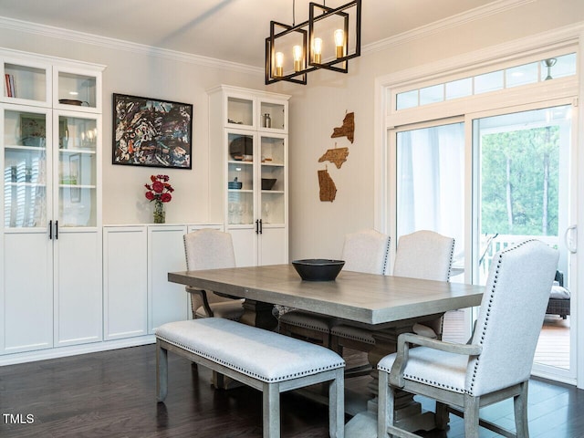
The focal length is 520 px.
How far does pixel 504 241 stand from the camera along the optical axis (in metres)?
4.10

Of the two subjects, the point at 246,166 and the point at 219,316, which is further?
the point at 246,166

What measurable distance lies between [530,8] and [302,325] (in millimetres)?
2862

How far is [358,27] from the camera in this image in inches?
112

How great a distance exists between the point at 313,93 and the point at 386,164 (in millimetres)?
1370

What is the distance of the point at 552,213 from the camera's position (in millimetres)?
3779

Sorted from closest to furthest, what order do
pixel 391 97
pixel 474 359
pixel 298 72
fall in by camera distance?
1. pixel 474 359
2. pixel 298 72
3. pixel 391 97

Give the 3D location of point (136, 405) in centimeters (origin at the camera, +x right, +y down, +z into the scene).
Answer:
(-95, 114, 320)

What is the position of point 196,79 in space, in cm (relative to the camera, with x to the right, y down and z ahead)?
(-102, -148, 555)

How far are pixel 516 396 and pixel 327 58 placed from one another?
4.15 m

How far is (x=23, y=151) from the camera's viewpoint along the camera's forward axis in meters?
4.28

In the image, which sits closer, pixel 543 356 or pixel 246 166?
pixel 543 356

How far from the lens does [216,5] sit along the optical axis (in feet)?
13.6

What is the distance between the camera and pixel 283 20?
4.51 m

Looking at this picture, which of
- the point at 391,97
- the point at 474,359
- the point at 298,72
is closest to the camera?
the point at 474,359

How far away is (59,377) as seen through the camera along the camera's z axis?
3.78 meters

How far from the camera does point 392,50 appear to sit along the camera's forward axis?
4902 millimetres

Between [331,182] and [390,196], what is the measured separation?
765mm

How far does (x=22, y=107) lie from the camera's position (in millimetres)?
4215

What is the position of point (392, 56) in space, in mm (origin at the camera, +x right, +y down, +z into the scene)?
(950, -1534, 4906)

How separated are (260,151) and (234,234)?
3.14 ft

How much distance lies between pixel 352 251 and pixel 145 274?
6.58 ft

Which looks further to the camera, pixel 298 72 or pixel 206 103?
pixel 206 103
